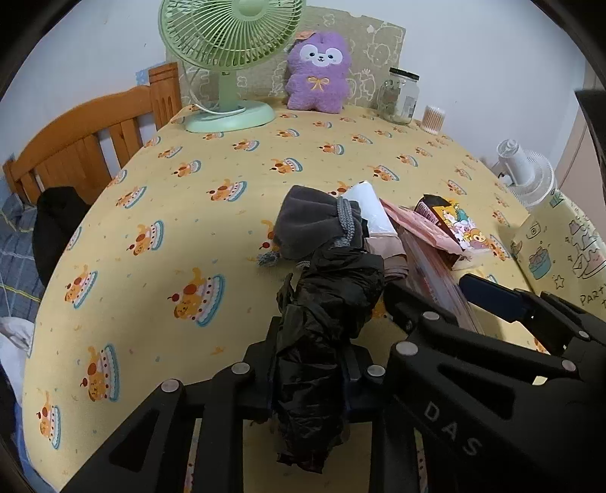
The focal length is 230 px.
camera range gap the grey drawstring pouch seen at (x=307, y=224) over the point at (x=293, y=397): 64 mm
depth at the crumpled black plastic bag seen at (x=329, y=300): 93 mm
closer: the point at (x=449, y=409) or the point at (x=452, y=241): The point at (x=449, y=409)
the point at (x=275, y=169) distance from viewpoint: 241 mm
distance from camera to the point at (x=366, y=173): 255 mm
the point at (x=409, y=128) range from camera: 450 mm
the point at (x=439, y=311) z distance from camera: 85 mm
